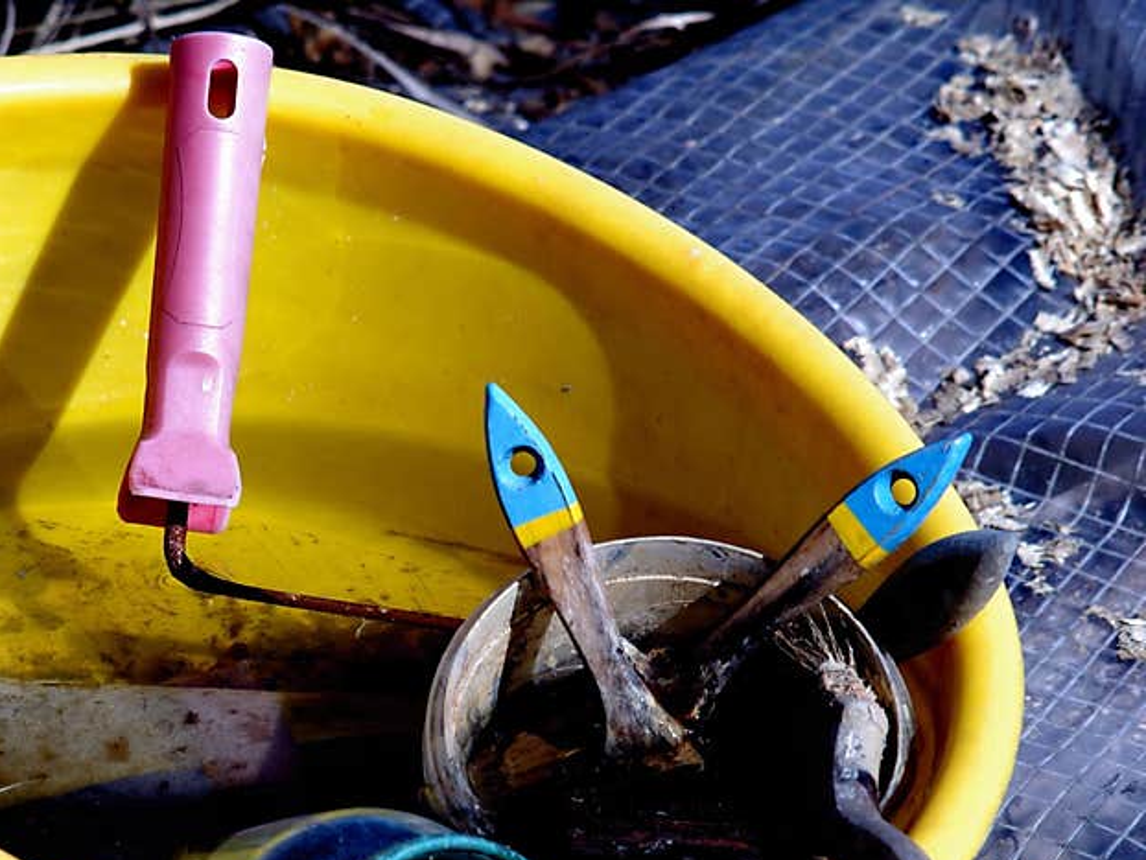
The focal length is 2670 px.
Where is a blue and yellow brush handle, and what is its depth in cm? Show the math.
Location: (837, 549)
Edges: (702, 669), (970, 435)
Size in the image = √((970 − 702)² + (669 − 435)²) = 356 px
Real size ≈ 9.3 cm
Distance = focal length × real size ÷ size in the image = 2670 × 9.3 ÷ 356 = 69.8 cm
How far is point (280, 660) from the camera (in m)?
0.860
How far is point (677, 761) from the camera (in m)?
0.741
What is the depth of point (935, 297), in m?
0.975
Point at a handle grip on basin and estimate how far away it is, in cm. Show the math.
Location: (201, 280)
Edges: (164, 523), (223, 34)
Size in the image = √((223 − 164)² + (523 − 34)²) = 493 px
Real size ≈ 14.8 cm
Distance = focal length × real size ÷ size in the image = 2670 × 14.8 ÷ 493 = 80.2 cm
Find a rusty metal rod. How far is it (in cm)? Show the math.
Location: (266, 593)
Edges: (166, 549), (457, 627)
Size in the image = √((457 − 166)² + (627 − 549)²) = 301 px
Real size ≈ 9.5 cm
Distance = focal length × real size ÷ size in the image = 2670 × 9.5 ÷ 301 = 84.3 cm
